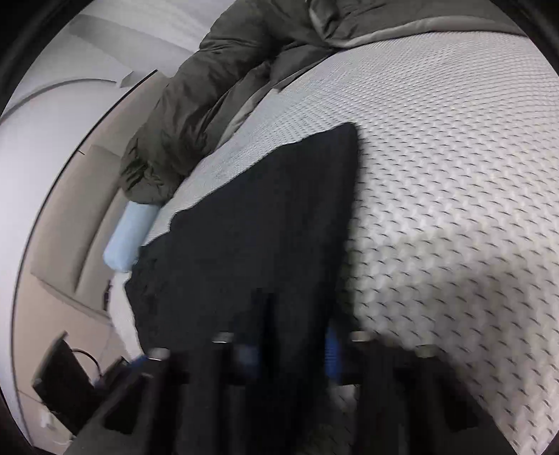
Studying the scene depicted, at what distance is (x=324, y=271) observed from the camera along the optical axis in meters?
0.119

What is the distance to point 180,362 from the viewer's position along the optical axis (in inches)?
2.52

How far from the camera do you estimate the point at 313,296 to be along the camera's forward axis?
0.111 meters

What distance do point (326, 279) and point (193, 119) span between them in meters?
0.626

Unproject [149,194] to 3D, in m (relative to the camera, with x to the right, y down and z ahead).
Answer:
(-0.505, -0.132, 0.729)

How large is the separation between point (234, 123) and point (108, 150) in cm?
115.2

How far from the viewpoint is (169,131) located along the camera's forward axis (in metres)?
0.558

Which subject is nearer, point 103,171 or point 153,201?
point 153,201

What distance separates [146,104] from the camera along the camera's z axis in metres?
1.245

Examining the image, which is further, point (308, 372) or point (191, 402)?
point (308, 372)

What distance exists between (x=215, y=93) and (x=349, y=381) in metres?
0.696

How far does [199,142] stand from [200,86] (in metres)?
0.176

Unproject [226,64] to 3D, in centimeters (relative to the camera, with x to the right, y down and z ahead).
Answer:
(-15.9, -48.2, 49.4)

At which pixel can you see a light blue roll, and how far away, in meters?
(129, 235), 0.720 meters

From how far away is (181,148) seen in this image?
603 mm

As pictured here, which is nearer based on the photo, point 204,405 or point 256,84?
point 204,405

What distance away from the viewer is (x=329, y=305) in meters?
0.107

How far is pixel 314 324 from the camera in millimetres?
100

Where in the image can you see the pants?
(251,228)
